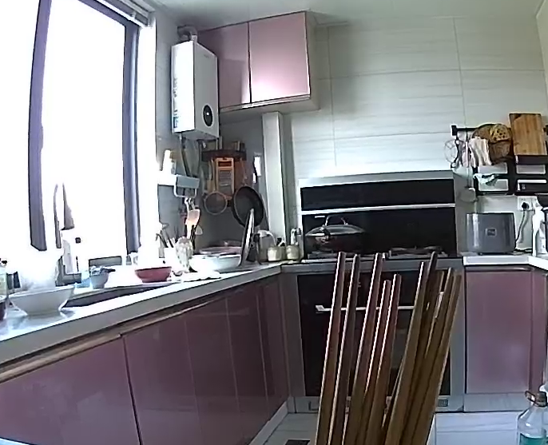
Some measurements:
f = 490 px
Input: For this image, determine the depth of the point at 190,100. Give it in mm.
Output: 2529 millimeters
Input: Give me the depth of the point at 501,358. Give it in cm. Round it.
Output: 209 centimeters
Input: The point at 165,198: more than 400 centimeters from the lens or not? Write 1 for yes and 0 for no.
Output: 0
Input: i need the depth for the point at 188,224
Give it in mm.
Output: 2441 millimeters
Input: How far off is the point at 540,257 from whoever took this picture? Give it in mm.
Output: 1872 millimeters
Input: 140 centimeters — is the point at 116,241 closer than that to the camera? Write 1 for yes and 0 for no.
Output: 0
